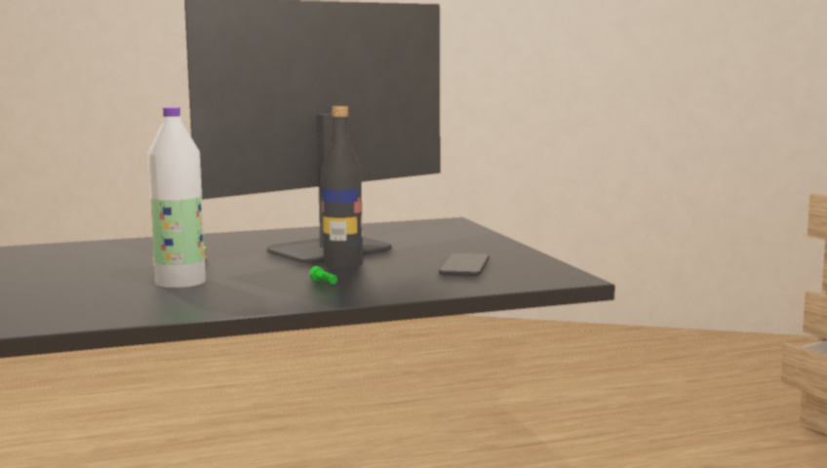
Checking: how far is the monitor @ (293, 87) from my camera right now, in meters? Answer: 1.95 m.
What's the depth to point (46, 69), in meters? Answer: 4.66 m.
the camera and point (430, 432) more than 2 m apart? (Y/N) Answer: Y.
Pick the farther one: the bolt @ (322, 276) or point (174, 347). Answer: Point (174, 347).
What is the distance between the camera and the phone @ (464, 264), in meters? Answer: 1.88 m.
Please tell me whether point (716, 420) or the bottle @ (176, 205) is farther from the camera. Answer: Point (716, 420).
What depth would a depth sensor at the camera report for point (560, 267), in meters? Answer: 1.89 m.
